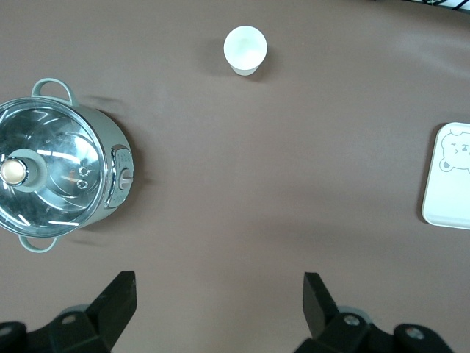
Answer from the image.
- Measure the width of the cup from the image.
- 7.8 cm
